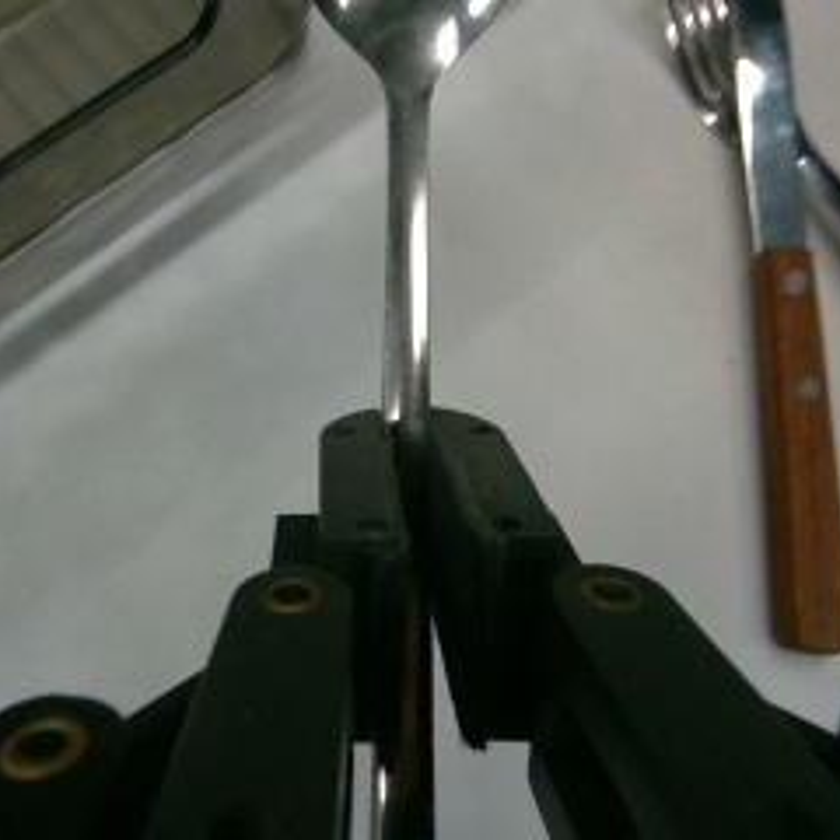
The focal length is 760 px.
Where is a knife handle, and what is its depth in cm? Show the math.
Position in the image: (813, 621)
Opposite edges: (771, 249), (817, 649)
Apparent size = √((817 − 771)² + (649 − 249)²) = 403 px
Actual size ≈ 9.8 cm
Depth = focal length × actual size / apparent size = 760 × 9.8 / 403 = 18.5 cm
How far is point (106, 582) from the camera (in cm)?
16.4
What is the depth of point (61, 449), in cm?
16.8
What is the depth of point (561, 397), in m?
0.187
